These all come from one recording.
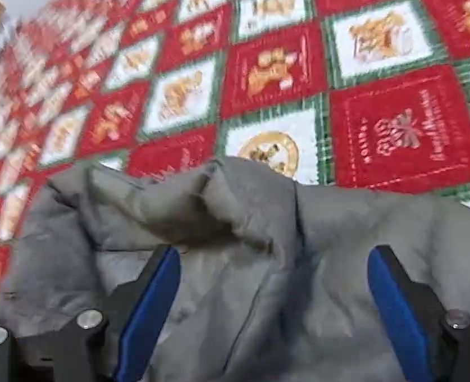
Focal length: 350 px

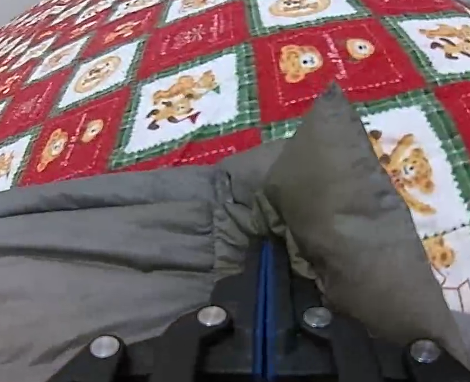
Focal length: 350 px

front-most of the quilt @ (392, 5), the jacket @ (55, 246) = jacket
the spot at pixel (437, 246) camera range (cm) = 10
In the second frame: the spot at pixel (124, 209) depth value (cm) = 15
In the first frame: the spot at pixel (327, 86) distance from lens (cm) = 23
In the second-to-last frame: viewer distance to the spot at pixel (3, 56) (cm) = 114
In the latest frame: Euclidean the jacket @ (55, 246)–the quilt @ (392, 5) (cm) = 26
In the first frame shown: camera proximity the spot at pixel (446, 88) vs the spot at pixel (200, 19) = spot at pixel (446, 88)
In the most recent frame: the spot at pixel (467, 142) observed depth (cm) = 12
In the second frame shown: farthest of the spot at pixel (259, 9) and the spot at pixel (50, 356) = spot at pixel (259, 9)
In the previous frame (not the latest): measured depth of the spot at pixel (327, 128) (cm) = 22
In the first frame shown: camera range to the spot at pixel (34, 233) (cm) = 22
